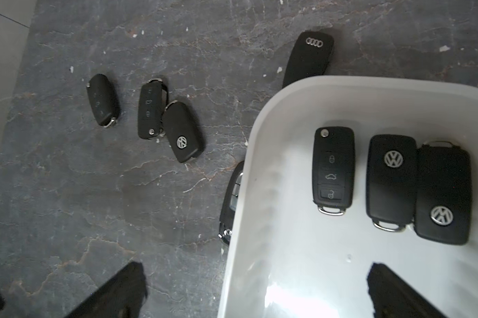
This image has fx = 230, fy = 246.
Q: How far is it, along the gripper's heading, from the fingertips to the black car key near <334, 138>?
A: Something like 11.1 centimeters.
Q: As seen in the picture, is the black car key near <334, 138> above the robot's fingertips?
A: Yes.
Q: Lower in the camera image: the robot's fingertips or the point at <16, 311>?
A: The point at <16, 311> is lower in the camera image.
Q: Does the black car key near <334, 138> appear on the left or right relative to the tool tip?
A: That's right.
